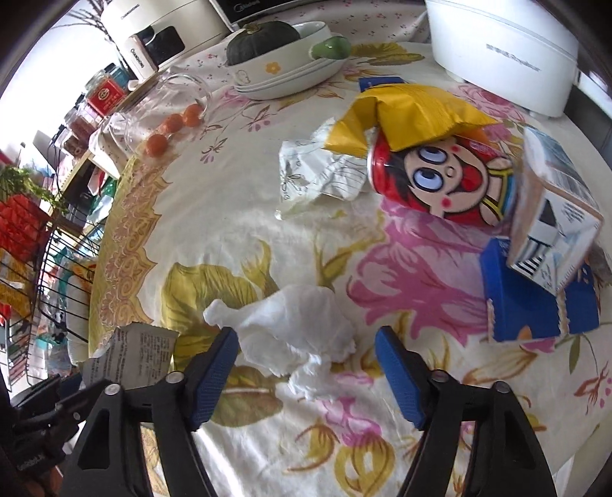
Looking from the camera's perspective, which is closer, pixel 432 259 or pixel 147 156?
pixel 432 259

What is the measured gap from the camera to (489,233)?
4.72 inches

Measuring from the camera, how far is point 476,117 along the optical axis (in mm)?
88

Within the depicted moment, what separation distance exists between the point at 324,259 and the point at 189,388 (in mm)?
112

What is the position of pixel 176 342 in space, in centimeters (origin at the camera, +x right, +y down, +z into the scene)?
(-10.5, 5.9, 16.2)

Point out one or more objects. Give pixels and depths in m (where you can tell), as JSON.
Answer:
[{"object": "crumpled paper wrapper", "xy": [321, 172], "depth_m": 0.140}, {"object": "dark squash", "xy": [264, 38]}, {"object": "white carton", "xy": [555, 218]}, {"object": "white cooker", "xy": [501, 46]}, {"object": "yellow bag", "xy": [413, 111], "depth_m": 0.101}, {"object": "crumpled white tissue", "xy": [298, 325], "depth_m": 0.108}]

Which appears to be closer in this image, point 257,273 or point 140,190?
point 257,273

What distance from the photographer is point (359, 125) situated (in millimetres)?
99

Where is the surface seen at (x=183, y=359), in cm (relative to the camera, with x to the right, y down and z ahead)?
(-9.7, 7.0, 15.5)

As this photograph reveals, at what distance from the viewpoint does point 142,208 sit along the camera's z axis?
252 millimetres

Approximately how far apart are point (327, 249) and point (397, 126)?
0.294 feet

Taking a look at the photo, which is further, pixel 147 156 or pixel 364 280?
pixel 147 156

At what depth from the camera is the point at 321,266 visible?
0.152 metres

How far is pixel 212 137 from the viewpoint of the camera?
10.28 inches

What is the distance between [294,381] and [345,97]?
0.275 m

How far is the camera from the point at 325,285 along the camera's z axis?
14.7 cm

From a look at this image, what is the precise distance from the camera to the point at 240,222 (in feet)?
0.611

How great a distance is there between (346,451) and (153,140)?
454mm
